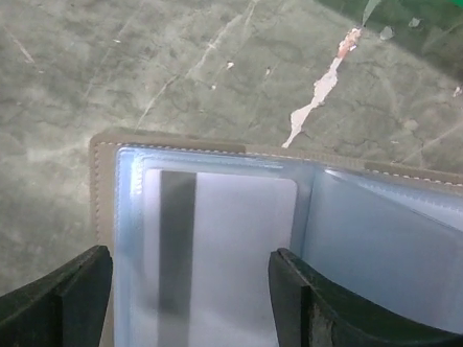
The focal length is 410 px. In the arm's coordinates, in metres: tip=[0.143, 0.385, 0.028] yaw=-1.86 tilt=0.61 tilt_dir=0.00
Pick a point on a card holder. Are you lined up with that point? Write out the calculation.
Card holder: at (203, 216)
Spot straight below the gripper: (199, 247)
Offset right in the picture ≈ 0.002 m
Offset up in the picture ≈ 0.012 m
Picture right, in the arm's axes = (cos(yaw), sin(yaw)) = (cos(-1.86), sin(-1.86)) = (-0.285, -0.958)
Picture up, in the arm's axes = (-sin(yaw), cos(yaw)) = (0.958, -0.285)
Move = offset right · picture right + offset up · picture up = 0.002 · (-0.285, -0.958) + 0.012 · (0.958, -0.285) = (0.011, -0.005) m
Goal = tip + move = (0.143, 0.385) + (0.011, -0.005) = (0.154, 0.380) m
Length of the move = √(0.011² + (-0.005)²) = 0.012 m
Lined up (within 0.02 m)? 0.012 < 0.02, so yes
